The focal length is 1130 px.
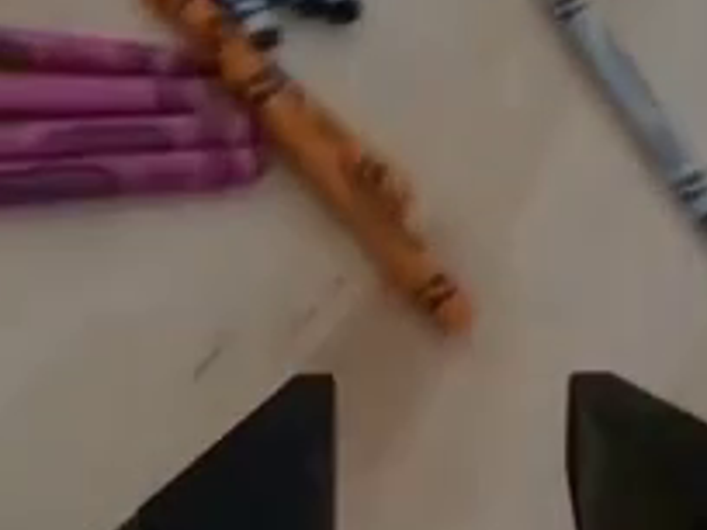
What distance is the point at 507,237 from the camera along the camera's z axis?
0.913ft

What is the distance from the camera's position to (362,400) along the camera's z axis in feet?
0.80

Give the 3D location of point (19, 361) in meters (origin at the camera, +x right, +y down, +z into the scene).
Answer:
(-0.065, 0.019, 0.220)

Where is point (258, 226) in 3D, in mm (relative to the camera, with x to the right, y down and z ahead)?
(-21, -9, 252)

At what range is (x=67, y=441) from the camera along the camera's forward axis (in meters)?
0.22

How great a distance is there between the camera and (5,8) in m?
0.25

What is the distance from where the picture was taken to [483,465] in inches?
9.81

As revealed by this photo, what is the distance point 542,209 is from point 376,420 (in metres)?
0.08

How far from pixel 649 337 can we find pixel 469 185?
60 millimetres

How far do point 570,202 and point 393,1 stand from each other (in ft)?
0.23

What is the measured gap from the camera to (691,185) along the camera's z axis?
0.30 metres

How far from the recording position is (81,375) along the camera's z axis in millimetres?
223

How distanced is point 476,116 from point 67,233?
112mm

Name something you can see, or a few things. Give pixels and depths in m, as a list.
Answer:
- loose crayons [209, 29]: 0.262 m

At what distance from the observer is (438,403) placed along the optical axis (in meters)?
0.25
